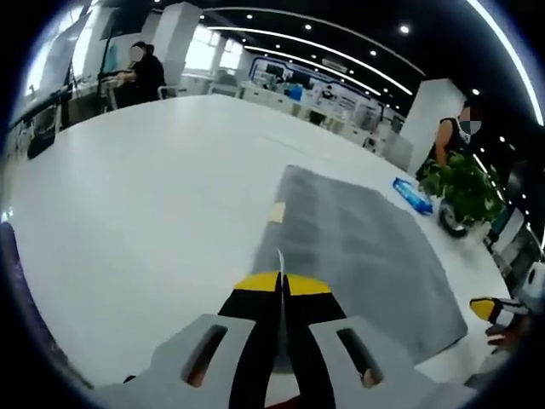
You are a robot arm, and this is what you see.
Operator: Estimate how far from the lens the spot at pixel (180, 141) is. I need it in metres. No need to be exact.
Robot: about 0.3 m
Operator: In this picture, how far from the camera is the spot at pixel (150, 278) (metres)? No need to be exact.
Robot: about 0.1 m
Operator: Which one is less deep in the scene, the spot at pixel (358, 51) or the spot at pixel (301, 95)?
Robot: the spot at pixel (301, 95)
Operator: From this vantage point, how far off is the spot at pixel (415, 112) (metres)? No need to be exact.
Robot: about 2.7 m
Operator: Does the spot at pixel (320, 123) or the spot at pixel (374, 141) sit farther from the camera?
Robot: the spot at pixel (320, 123)
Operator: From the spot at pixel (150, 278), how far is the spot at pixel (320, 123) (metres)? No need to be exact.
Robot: about 5.6 m
